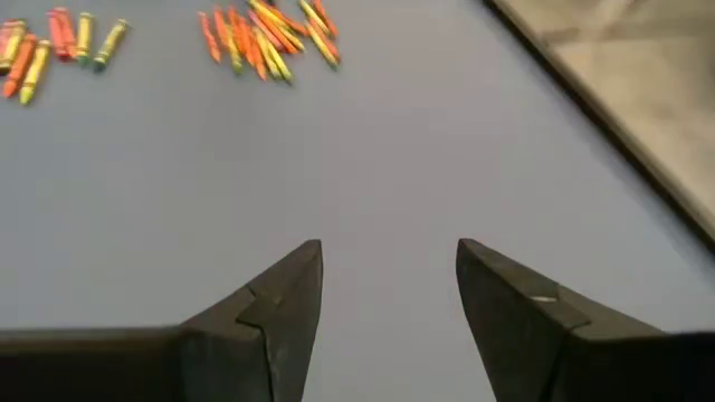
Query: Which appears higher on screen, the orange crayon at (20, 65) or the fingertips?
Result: the orange crayon at (20, 65)
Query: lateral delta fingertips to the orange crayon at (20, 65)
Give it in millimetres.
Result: left by 342 millimetres
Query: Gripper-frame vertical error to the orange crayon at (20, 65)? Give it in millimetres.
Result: up by 53 millimetres
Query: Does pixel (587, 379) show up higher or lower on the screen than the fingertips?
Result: lower
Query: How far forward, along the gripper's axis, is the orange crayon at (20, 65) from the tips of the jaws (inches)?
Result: 11.1 inches
